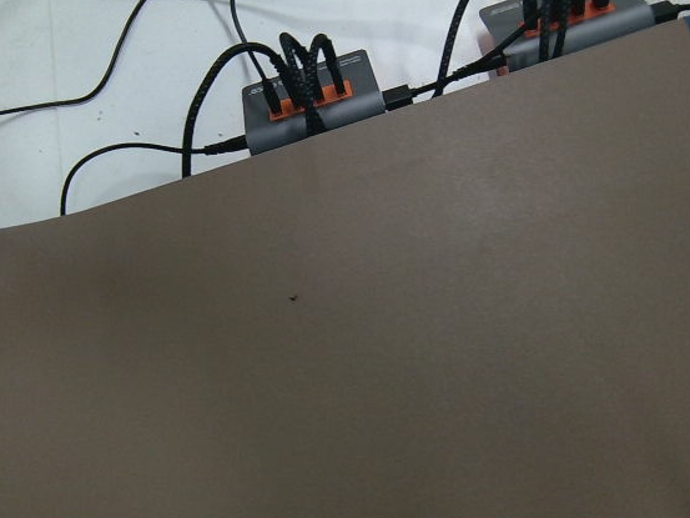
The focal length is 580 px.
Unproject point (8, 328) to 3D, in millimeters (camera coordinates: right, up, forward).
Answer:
(-167, -35, 283)

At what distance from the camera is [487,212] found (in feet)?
0.862

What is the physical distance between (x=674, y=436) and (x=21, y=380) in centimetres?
28.5

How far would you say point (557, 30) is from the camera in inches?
12.74

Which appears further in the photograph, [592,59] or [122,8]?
[122,8]

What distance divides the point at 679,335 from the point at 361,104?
0.229m

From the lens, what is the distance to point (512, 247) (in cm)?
25.6

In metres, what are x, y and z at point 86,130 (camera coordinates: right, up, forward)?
(-0.202, 0.101, 0.448)

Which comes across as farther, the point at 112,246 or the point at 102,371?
the point at 112,246

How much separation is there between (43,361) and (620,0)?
0.391 m

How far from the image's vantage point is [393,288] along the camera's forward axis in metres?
0.258

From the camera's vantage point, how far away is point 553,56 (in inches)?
12.72

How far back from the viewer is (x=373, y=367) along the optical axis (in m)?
0.249

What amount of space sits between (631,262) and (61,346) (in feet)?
0.860

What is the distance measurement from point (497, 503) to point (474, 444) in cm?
2.3

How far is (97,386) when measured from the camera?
10.49 inches

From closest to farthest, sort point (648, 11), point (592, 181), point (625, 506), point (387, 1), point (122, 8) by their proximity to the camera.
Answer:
point (625, 506)
point (592, 181)
point (648, 11)
point (387, 1)
point (122, 8)

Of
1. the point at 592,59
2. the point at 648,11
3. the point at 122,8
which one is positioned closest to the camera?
the point at 592,59

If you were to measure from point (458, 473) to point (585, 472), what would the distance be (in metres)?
0.048

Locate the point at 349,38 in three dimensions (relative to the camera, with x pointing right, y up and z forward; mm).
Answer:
(4, 166, 431)

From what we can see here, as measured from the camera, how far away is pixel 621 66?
0.275 meters

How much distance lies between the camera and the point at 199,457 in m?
0.249

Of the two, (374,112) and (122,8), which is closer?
(374,112)
